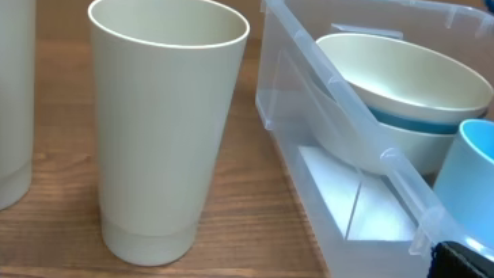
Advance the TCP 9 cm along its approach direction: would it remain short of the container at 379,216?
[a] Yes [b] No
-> [a] Yes
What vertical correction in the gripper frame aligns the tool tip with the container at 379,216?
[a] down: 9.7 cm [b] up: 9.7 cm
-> [a] down: 9.7 cm
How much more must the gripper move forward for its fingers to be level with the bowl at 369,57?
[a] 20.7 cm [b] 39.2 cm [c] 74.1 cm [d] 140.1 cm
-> [b] 39.2 cm
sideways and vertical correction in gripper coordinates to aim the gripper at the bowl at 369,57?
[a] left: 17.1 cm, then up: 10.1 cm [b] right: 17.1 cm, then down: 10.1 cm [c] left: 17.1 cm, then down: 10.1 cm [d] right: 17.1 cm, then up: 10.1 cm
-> [b] right: 17.1 cm, then down: 10.1 cm
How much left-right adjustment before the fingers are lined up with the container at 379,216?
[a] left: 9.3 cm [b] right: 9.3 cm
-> [b] right: 9.3 cm
